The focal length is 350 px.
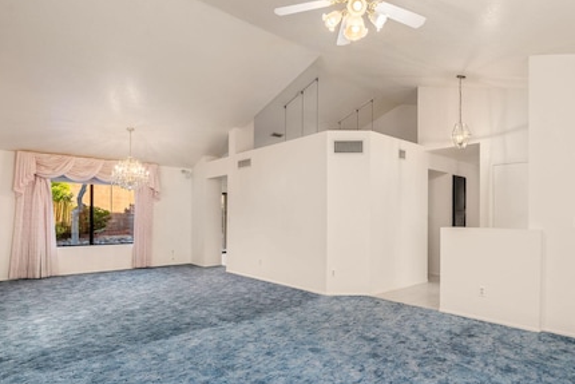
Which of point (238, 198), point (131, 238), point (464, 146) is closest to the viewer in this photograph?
point (464, 146)

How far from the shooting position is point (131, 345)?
360 cm

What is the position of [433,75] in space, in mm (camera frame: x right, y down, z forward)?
(2398, -1870, 5596)

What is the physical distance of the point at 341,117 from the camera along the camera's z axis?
28.8ft

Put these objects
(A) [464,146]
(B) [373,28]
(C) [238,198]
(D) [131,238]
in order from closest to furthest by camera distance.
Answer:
1. (B) [373,28]
2. (A) [464,146]
3. (C) [238,198]
4. (D) [131,238]

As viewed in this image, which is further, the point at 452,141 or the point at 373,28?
the point at 452,141

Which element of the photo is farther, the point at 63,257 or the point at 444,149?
the point at 63,257

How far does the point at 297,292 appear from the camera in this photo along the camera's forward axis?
585 cm

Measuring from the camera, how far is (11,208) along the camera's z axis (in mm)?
8058

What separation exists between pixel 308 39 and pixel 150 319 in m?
4.25

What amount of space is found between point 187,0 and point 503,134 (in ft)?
16.4

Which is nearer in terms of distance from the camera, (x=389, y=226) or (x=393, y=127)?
(x=389, y=226)

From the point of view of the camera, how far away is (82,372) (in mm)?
3030

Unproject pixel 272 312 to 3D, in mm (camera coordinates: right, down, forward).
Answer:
(-176, 1611, 4640)

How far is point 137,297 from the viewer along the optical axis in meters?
5.81

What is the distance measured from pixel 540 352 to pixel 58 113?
8.00 metres

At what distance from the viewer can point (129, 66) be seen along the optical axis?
19.3 feet

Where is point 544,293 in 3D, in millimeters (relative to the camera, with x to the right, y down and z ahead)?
(2899, 1137, 3490)

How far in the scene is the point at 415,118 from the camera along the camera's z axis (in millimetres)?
8105

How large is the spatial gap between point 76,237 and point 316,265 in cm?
609

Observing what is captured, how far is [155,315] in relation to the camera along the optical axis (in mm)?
4732

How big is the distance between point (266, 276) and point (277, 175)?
199 centimetres

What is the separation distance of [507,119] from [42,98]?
24.7ft
